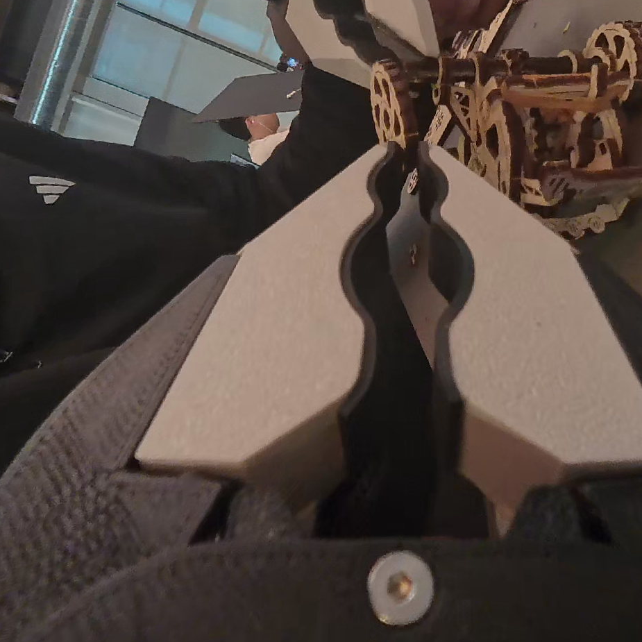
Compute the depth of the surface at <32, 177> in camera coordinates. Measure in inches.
Approximately 14.3 inches.

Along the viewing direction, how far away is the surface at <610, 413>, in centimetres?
Somewhere near 6.8 centimetres.

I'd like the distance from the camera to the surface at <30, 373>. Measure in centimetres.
The surface at <30, 373> sits about 28.0 centimetres away.

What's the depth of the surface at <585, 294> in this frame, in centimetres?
Around 8.2 centimetres.

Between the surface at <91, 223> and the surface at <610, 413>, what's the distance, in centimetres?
34.5 centimetres or so.

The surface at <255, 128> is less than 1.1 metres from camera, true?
Nope

